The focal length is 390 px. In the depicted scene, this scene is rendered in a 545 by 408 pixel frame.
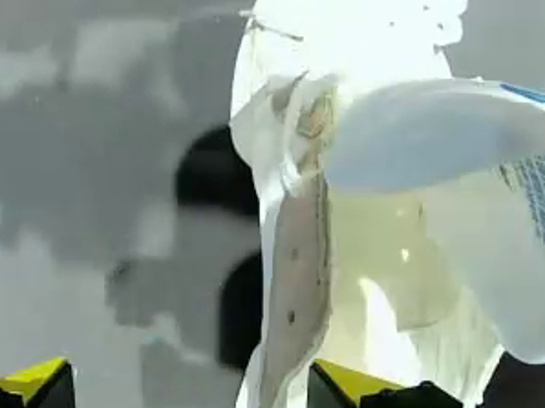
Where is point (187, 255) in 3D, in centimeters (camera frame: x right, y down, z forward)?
(-4.3, 2.6, 19.2)

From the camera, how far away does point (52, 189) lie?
19.0 centimetres

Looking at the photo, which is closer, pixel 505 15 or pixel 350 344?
pixel 350 344

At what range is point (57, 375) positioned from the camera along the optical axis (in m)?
0.088

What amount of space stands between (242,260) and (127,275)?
0.200 ft

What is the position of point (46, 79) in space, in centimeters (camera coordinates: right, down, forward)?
(-13.2, -7.7, 19.5)

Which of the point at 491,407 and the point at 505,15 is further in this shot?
the point at 505,15

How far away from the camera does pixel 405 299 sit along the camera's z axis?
17.8 centimetres

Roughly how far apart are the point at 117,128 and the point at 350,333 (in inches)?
6.27

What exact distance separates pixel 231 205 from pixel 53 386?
4.98 inches

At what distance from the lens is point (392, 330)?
0.177m

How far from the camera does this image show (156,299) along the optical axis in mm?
189

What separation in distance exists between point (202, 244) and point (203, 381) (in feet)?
0.241

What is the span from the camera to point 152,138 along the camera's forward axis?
0.640ft

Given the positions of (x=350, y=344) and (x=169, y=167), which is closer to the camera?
(x=350, y=344)

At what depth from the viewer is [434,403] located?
3.02 inches

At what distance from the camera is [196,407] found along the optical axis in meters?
0.185

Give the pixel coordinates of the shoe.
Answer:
(359, 44)
